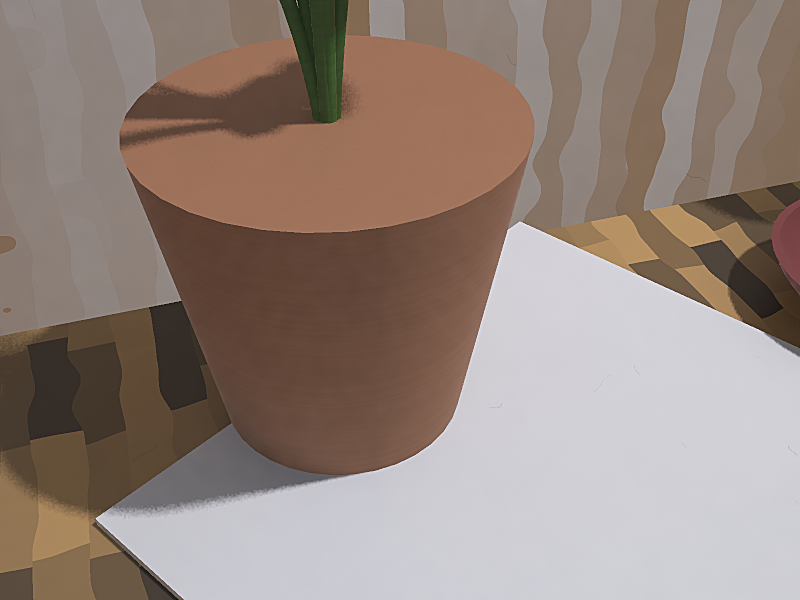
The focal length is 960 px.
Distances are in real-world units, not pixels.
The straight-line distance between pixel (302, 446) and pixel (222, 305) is 59 mm.
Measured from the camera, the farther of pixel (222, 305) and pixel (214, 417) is pixel (214, 417).
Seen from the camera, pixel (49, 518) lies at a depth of 287 mm.
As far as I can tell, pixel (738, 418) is 315 mm from the camera.
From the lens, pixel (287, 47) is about 302 mm away.
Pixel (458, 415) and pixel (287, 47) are 130 mm apart.
